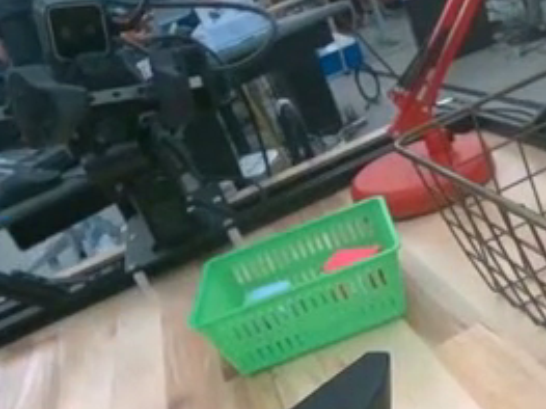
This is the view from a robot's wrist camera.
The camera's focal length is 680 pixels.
The spot at 1,140 lies at roughly 57.9 centimetres from the camera.
The distance of the spot at 67,25 from the spot at 463,310 is about 39.9 centimetres.
The distance between the lens and the spot at 179,326 is 62.1 centimetres.
The spot at 202,312 lies at roughly 49.6 centimetres from the camera.
